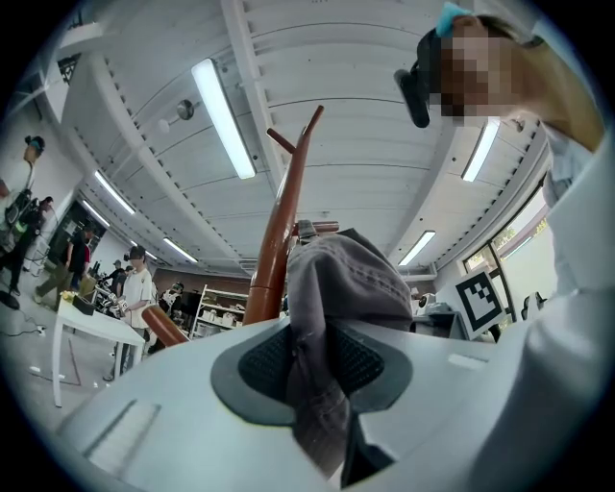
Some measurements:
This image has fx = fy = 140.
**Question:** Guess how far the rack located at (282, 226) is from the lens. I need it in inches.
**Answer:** Roughly 6.5 inches from the viewpoint.

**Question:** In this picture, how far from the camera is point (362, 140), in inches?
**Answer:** That's 53.0 inches.

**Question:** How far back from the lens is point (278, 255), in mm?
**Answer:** Close to 147 millimetres.

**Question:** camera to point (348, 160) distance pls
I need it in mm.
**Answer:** I'd say 1573 millimetres.

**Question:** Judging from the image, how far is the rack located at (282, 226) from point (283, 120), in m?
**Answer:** Close to 1.681 metres.

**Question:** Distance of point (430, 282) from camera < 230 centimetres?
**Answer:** nope

